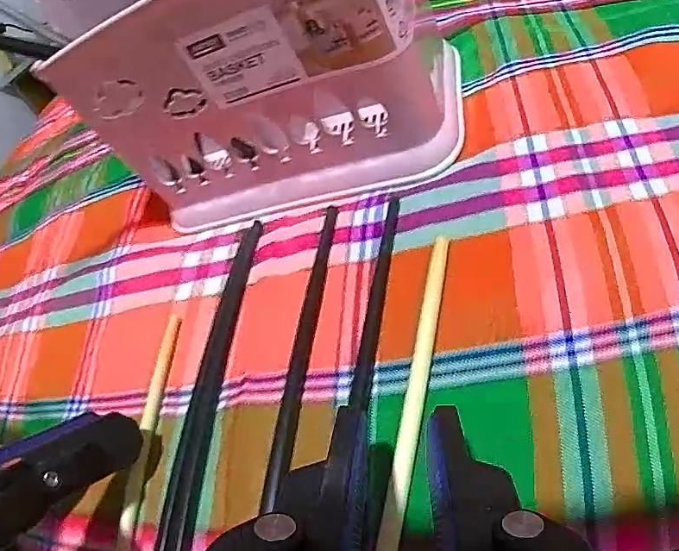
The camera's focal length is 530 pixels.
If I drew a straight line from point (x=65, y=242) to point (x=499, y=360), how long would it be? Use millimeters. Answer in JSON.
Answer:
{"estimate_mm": 263}
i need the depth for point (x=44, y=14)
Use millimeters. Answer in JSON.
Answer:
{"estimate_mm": 183}
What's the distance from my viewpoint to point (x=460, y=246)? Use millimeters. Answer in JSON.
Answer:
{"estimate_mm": 169}
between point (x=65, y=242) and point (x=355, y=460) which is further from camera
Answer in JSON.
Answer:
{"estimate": "point (x=65, y=242)"}
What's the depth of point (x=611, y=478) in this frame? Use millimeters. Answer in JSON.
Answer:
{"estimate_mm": 109}
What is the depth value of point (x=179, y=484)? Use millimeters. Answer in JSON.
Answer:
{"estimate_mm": 164}
